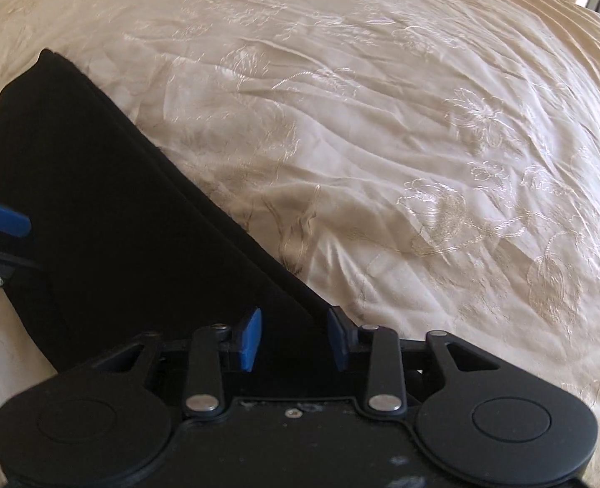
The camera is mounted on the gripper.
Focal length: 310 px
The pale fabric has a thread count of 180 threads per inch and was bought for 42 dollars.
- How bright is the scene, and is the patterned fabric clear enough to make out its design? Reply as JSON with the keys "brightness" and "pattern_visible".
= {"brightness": "fairly bright", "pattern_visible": true}
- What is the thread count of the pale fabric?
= 180 threads per inch
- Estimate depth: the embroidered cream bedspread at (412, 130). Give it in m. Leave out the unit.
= 0.225
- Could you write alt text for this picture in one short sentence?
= A black gripper with blue-tipped fingers reaches over dark cloth on a shiny, cream, flower-patterned cover.
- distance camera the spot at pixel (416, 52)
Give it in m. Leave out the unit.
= 0.270
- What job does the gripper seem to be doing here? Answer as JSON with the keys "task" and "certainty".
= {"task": "handling or folding a piece of black cloth", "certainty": "likely, but not certain from one photo"}
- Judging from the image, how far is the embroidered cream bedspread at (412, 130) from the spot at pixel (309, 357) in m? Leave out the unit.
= 0.188
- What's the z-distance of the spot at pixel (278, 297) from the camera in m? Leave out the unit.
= 0.164
